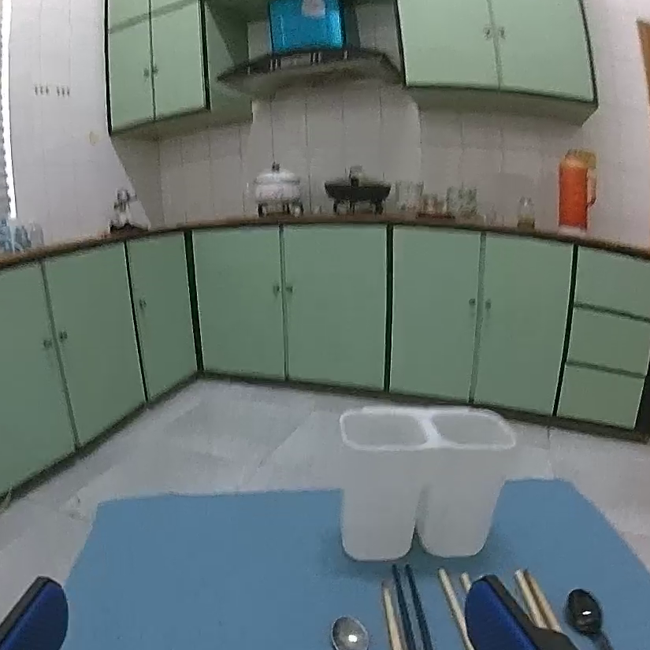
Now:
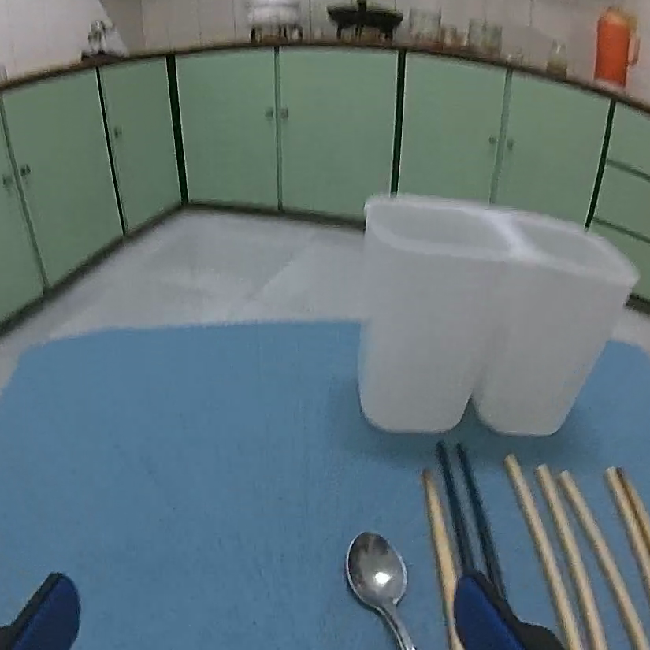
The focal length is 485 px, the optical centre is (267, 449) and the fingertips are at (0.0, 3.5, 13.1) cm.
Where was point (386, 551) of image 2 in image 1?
[356, 625]
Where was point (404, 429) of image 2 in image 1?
[371, 558]
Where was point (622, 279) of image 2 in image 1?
[508, 445]
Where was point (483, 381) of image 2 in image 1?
[421, 524]
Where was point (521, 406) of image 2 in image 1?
[448, 539]
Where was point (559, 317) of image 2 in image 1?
[461, 479]
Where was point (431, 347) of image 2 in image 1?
[380, 505]
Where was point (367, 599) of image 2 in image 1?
out of view
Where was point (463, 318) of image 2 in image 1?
[397, 487]
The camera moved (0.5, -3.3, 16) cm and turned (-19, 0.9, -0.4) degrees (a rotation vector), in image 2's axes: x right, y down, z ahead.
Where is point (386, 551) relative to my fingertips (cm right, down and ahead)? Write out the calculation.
Same point in image 1: (356, 625)
Lens distortion: too large to triangulate
Depth ≈ 21.8 cm
Right of the camera ≈ 5.5 cm
Down from the camera ≈ 4.7 cm
From the fingertips = (right, down, depth) - fingertips = (5.5, 4.7, 21.8) - (0.0, 3.5, 13.1) = (5.5, 1.2, 8.7) cm
Between the fingers? no
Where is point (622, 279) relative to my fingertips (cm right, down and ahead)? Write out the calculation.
Same point in image 1: (508, 445)
Lens distortion: too large to triangulate
Depth ≈ 18.8 cm
Right of the camera ≈ 18.2 cm
Down from the camera ≈ -8.7 cm
From the fingertips = (right, down, depth) - fingertips = (18.2, -8.7, 18.8) - (0.0, 3.5, 13.1) = (18.2, -12.2, 5.7) cm
Between the fingers? no
